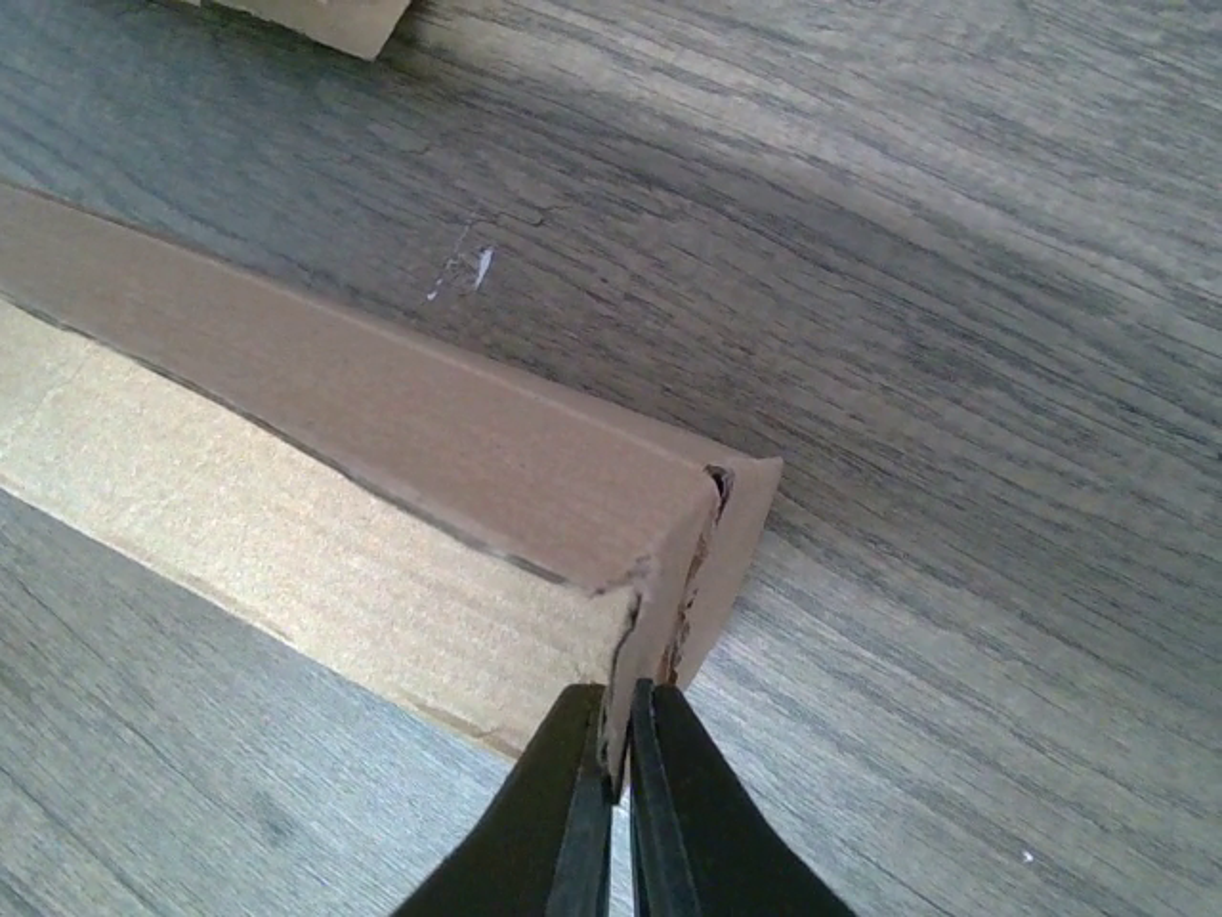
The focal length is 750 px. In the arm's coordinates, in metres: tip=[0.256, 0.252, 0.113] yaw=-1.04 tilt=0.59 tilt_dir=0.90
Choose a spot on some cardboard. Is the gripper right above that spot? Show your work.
Cardboard: at (468, 533)
Going straight down, the gripper lands at: (708, 636)
Error right in the picture: about -0.023 m
Error up in the picture: about 0.025 m
Picture right, in the arm's axes = (cos(yaw), sin(yaw)) = (cos(-1.04), sin(-1.04)) = (0.506, -0.862)
Picture up, in the arm's axes = (-sin(yaw), cos(yaw)) = (0.862, 0.506)
Move = error right * picture right + error up * picture up = -0.023 * (0.506, -0.862) + 0.025 * (0.862, 0.506) = (0.010, 0.032) m
Goal = tip + move = (0.256, 0.252) + (0.010, 0.032) = (0.266, 0.284) m
Length of the move = sqrt(0.010^2 + 0.032^2) = 0.034 m
Lined up (within 0.02 m)? 0.034 >= 0.02, so no
